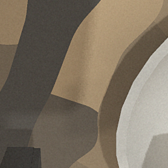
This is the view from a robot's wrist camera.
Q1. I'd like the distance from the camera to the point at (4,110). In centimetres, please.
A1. 11.9

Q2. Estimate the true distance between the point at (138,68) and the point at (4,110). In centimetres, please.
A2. 4.8

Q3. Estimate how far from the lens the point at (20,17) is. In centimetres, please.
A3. 10.3

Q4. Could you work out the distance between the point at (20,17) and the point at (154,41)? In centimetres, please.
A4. 4.1

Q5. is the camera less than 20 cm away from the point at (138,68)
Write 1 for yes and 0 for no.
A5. 1

